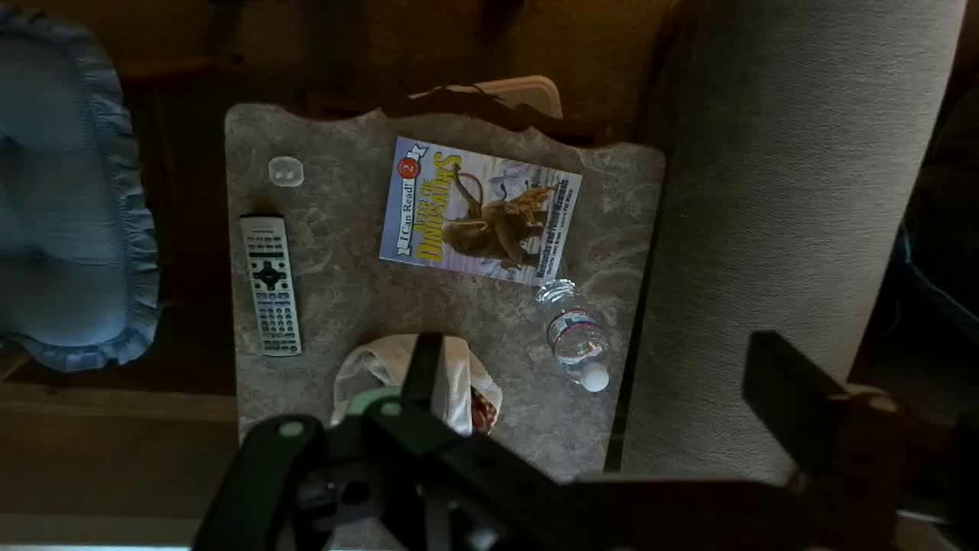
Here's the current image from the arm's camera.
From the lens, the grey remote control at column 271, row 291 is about 70 cm away.
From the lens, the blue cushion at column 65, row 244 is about 78 cm away.
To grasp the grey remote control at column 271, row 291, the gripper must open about 5 cm.
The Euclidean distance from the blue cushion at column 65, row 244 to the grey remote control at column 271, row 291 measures 33 cm.
